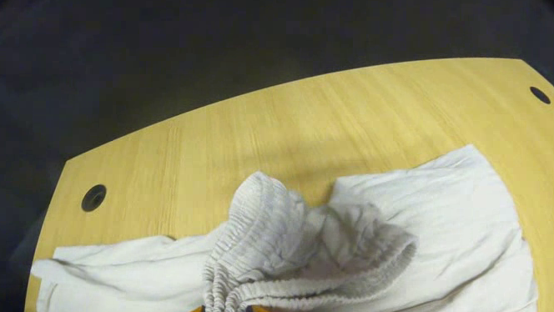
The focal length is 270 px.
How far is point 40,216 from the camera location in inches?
19.12

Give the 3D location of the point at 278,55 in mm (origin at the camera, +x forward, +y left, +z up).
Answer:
(414, -9, 188)

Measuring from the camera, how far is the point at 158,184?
0.392 meters

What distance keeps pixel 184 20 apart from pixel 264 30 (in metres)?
0.117

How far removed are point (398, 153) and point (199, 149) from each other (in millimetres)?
299

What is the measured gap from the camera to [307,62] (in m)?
0.438

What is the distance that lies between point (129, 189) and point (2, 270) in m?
0.546

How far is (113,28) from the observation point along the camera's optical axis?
293mm

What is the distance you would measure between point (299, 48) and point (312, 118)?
5.25 inches

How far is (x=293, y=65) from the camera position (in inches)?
17.35

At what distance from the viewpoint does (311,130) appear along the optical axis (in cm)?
38.9

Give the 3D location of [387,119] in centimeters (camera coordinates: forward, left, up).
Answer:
(37.0, -16.4, 6.4)

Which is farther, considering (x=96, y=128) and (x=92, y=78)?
(x=96, y=128)

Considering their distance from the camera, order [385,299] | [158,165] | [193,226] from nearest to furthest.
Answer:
[385,299], [193,226], [158,165]

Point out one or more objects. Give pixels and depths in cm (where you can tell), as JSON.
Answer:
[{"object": "white trousers", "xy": [420, 254]}, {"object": "wooden desk", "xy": [319, 130], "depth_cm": 38.6}]

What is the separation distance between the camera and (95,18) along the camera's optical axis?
26.6 centimetres

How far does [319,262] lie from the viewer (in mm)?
223

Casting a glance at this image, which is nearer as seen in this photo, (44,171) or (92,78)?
(92,78)
